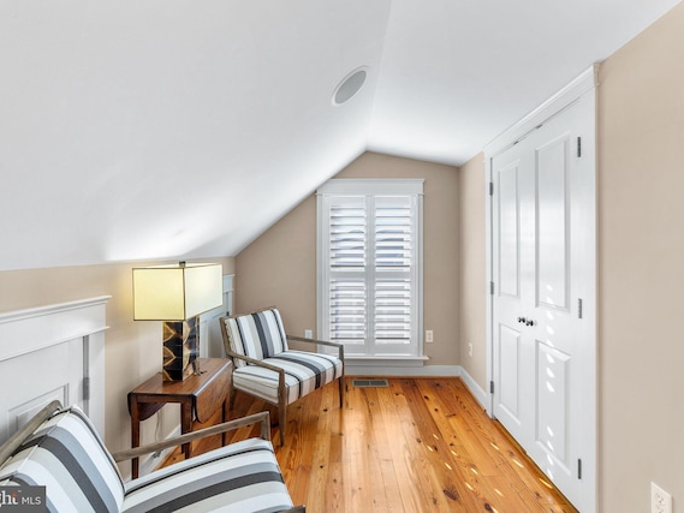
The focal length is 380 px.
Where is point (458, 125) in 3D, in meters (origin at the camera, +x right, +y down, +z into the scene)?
(0.84, -0.95, 2.75)

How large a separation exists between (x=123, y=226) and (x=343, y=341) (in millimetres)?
2612

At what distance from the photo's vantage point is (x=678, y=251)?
132cm

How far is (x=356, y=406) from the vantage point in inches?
125

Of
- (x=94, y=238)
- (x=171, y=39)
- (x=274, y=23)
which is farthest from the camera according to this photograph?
(x=94, y=238)

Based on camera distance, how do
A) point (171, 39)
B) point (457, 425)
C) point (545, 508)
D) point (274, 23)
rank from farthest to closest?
point (457, 425), point (545, 508), point (274, 23), point (171, 39)

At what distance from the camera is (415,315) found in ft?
12.7

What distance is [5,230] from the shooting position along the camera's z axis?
1.11 meters

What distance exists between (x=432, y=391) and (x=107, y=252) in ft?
9.45

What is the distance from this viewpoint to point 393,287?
12.6ft

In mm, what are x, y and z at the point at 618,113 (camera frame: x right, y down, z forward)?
(1171, -605, 1604)

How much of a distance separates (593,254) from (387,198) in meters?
2.27

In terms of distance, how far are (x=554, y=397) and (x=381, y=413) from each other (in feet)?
4.48

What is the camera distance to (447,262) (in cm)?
387

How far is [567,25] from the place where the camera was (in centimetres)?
150

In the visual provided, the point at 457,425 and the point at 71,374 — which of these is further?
the point at 457,425

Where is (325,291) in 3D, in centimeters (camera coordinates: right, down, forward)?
(-17, 35, 387)

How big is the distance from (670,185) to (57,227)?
2.14m

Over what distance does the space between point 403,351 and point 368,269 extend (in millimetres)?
902

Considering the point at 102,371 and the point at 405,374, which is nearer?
the point at 102,371

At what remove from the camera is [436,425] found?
2.84m

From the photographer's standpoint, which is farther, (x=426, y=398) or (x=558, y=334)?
(x=426, y=398)

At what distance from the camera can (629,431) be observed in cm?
156
